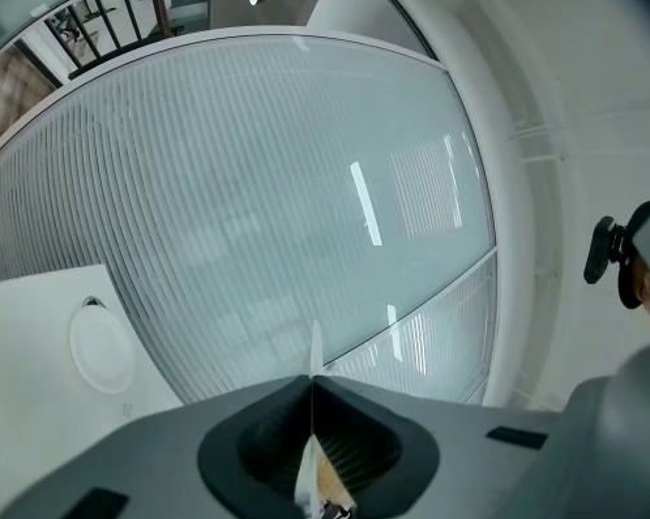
[request] The surface at (483, 337) and the surface at (259, 247): which one is nearer to the camera?
[reply] It's the surface at (259, 247).
[request] What depth would a depth sensor at the camera report for the surface at (159, 115) in inches?
[reply] It's 13.2 in away.
[request] Relative to the camera, is the surface at (450, 261) farther off than the surface at (239, 149)?
[reply] yes
[request] How far into the scene is the surface at (475, 364), counting from the camera in inches?
[reply] Somewhere near 41.7 in.
[request] how far apart the surface at (159, 115) and the surface at (450, 261)
Measure in inches.
[reply] 44.0 in or so.
[request] What distance is the surface at (229, 301) from the camera at in inches?
[reply] 17.1 in from the camera.
